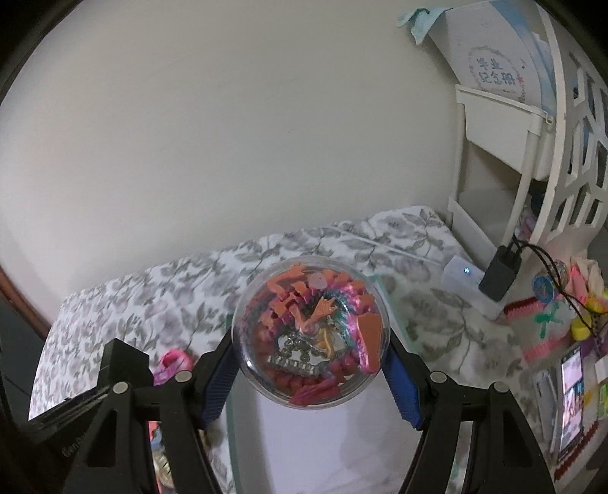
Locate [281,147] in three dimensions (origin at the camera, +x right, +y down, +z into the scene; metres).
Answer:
(-0.049, -0.218, 0.383)

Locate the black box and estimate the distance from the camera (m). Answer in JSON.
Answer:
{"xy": [122, 369], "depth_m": 0.116}

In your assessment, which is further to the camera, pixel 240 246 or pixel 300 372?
pixel 240 246

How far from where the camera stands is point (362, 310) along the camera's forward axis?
0.09 m

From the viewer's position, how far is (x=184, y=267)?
0.47 metres

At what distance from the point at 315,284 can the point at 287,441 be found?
0.737 ft

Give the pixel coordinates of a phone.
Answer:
(572, 395)

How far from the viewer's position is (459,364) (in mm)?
235

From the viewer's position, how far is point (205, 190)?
16.48 inches

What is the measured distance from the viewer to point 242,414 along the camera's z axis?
9.70 inches

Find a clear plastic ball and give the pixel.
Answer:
[310, 336]

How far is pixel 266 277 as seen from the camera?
0.380 feet

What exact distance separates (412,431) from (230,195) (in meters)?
0.49

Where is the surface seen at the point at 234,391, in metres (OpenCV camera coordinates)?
(-0.099, 0.164, 0.270)

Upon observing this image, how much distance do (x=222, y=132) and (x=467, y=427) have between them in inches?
22.70

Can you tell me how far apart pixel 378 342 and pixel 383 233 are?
37.2cm

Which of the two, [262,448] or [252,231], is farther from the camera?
[252,231]

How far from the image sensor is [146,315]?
397mm

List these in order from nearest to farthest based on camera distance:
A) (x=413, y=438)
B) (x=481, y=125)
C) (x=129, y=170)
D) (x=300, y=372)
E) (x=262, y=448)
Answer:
(x=300, y=372) < (x=413, y=438) < (x=262, y=448) < (x=481, y=125) < (x=129, y=170)

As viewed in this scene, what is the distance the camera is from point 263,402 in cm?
25.4
